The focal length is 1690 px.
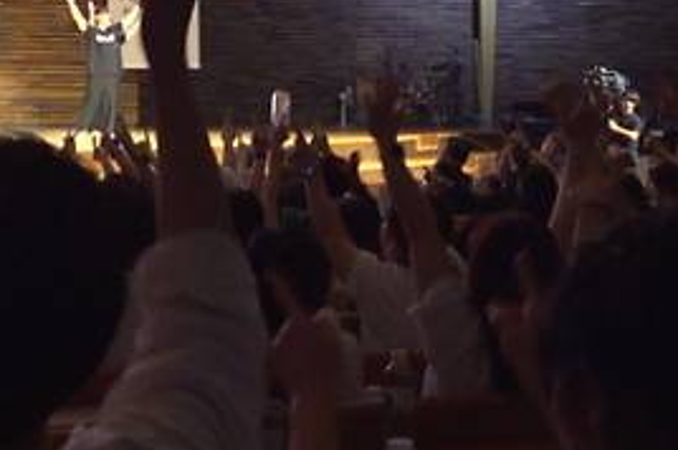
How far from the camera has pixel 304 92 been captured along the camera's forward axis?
18.8 metres

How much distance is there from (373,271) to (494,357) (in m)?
0.49

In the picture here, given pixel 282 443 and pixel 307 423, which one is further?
pixel 282 443

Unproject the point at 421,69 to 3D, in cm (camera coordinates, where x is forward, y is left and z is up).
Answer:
(1951, -94, 179)

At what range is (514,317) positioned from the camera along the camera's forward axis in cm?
198

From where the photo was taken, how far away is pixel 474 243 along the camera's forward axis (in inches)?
126

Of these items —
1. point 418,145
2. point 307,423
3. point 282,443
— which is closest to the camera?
point 307,423

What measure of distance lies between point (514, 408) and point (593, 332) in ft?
7.27

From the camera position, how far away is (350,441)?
3533mm

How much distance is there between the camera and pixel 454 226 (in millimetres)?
5252

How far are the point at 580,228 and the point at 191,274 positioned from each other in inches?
97.1

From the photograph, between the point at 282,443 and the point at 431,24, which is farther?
the point at 431,24

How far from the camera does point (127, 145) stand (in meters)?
6.10

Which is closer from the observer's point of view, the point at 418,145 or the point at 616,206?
the point at 616,206

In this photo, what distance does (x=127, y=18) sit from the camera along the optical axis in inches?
648

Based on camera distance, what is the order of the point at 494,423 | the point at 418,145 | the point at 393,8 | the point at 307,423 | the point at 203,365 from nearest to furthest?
1. the point at 203,365
2. the point at 307,423
3. the point at 494,423
4. the point at 418,145
5. the point at 393,8

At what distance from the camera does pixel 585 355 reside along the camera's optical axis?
4.74 feet

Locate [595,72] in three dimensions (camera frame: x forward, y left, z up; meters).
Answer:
(19.73, -2.94, 1.77)

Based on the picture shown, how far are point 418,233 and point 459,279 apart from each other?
289 mm

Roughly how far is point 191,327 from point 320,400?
0.23 m

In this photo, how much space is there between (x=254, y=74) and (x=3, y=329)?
1746 cm

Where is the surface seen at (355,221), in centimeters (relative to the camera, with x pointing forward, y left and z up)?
(504, -5, 1)

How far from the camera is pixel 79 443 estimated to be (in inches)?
48.4
